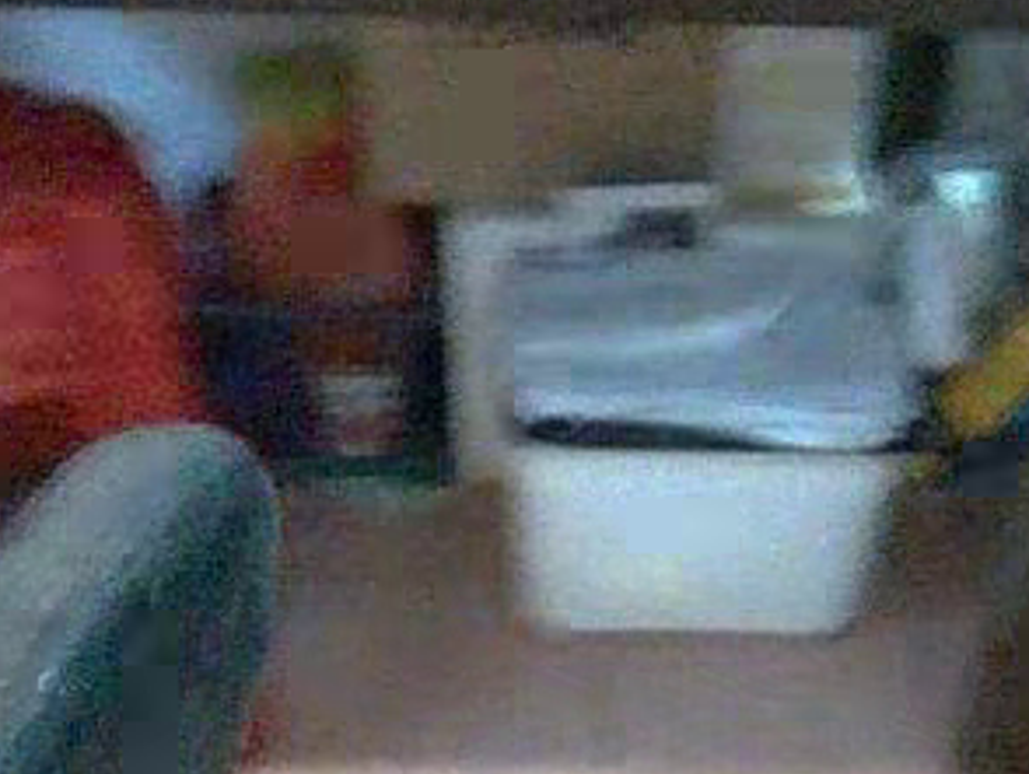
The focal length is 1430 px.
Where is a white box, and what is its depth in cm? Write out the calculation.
Location: (614, 530)
Endpoints: (512, 533), (879, 549)
Apparent size = √((879 - 512)² + (549 - 533)²) = 367 px
Actual size ≈ 28.6 cm
Distance from the camera = focal length × actual size / apparent size = 1430 × 28.6 / 367 = 111.4 cm
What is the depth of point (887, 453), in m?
1.035
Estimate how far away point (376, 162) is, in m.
1.147
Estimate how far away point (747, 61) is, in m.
1.148
